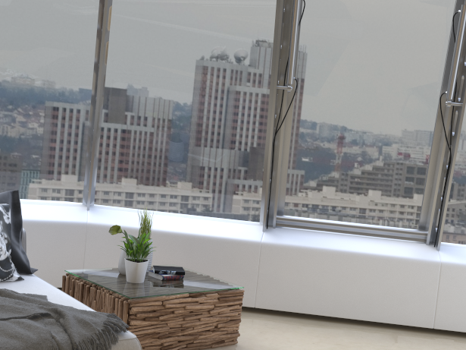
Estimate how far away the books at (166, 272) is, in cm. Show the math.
Endpoints: (147, 272), (185, 274)
Physical size ~ 27.3 cm
Apparent size = sqrt((185 - 147)**2 + (274 - 272)**2) = 38 px
Focal length ~ 670 px
Distance from the camera = focal length * physical size / apparent size = 670 * 27.3 / 38 = 481.3 cm
